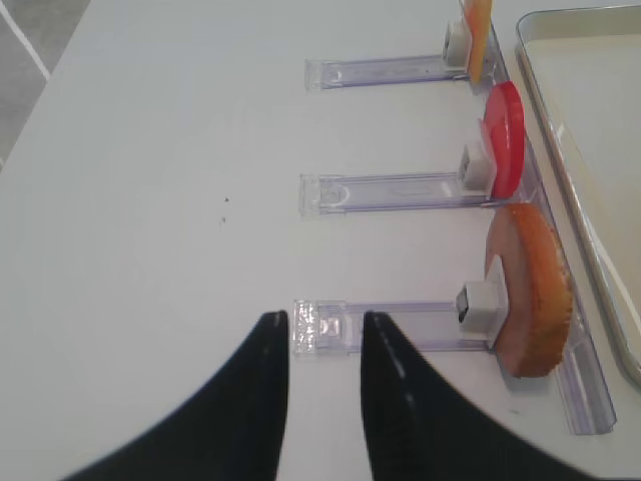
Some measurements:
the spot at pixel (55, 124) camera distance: 0.430 m
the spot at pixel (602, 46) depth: 0.396 m
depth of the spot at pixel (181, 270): 0.336 m
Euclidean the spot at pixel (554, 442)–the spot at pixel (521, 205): 0.123 m
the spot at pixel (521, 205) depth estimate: 0.245 m
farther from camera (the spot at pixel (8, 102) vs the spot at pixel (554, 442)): The spot at pixel (8, 102)
